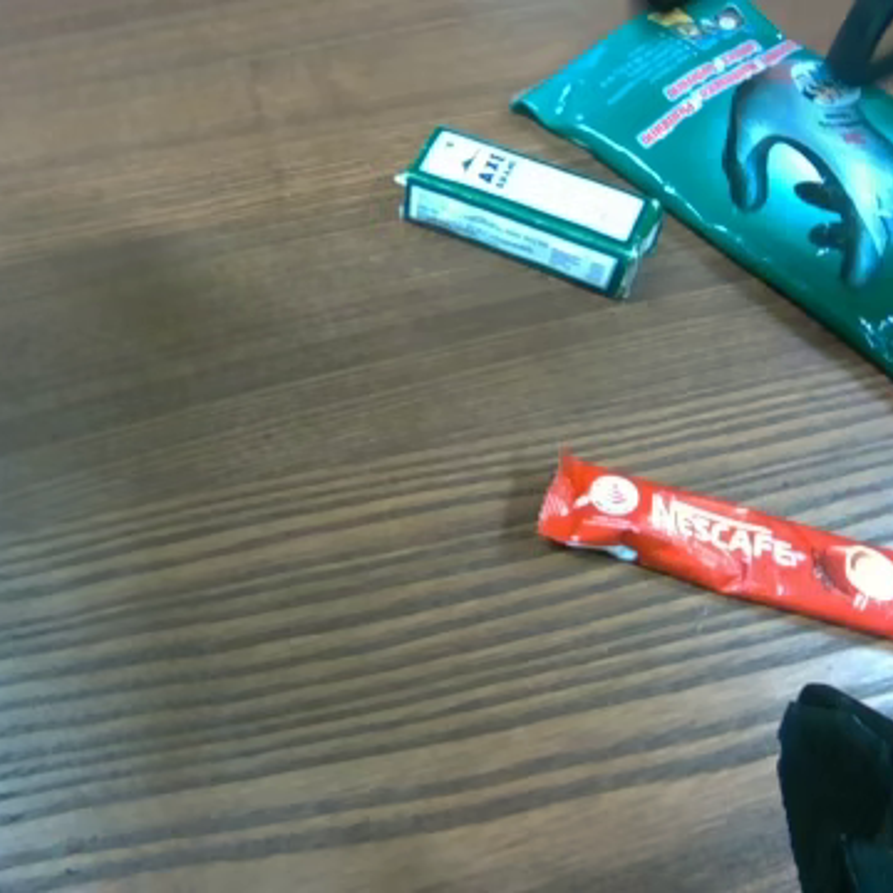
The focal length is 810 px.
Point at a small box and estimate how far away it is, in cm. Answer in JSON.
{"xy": [504, 199], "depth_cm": 30.0}
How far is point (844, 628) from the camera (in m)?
0.248
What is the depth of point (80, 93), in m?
0.360
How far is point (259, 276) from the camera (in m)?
0.310
